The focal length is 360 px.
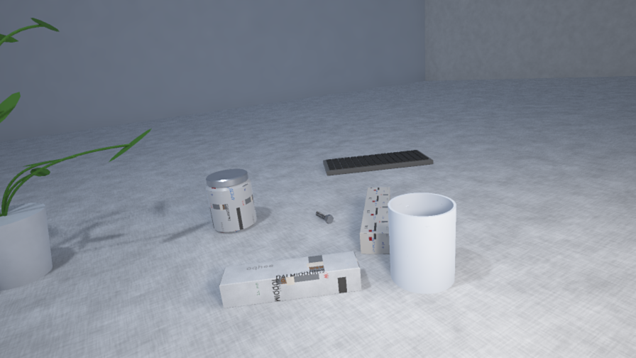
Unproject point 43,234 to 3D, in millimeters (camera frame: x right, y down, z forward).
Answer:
(-457, 92, 599)

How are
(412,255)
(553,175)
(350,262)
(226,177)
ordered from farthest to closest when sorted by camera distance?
(553,175) > (226,177) > (350,262) > (412,255)

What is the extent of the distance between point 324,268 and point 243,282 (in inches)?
4.16

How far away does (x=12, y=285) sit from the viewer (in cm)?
57.3

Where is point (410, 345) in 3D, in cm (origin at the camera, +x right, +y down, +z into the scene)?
(9.8, 17.7, 38.2)

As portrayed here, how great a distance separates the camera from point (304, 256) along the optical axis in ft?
1.921

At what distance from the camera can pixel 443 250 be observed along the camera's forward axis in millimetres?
447

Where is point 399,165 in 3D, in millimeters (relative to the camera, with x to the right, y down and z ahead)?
(227, -39, 1003)

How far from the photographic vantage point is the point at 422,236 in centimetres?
43.9

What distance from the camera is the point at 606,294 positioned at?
1.408 ft

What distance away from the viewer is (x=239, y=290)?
46.7 centimetres

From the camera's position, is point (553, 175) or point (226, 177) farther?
point (553, 175)

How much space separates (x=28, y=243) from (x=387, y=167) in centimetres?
79.5

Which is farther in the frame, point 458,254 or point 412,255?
point 458,254

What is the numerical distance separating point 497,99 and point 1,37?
7.544ft

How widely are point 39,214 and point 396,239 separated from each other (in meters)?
0.569

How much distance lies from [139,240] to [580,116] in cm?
164.9

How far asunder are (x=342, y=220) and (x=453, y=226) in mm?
282

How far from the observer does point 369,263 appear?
0.546 metres

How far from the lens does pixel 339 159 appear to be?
1095 millimetres

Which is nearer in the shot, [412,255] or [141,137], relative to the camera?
[412,255]

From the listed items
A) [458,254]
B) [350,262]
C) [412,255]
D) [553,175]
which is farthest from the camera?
[553,175]

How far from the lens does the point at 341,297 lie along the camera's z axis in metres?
0.473
